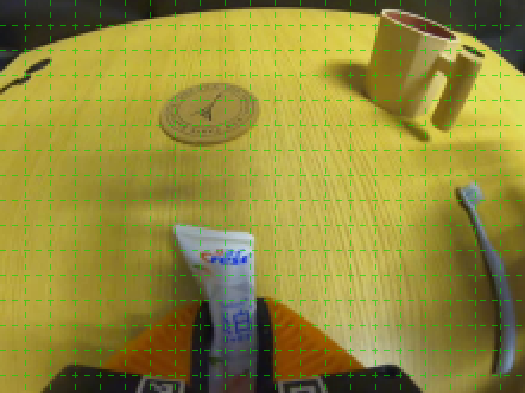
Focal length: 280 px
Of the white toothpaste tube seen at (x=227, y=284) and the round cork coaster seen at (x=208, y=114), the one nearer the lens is the white toothpaste tube.
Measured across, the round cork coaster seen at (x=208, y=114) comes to 9.1 centimetres.
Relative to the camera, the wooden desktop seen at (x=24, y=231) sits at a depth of 18.4 centimetres.
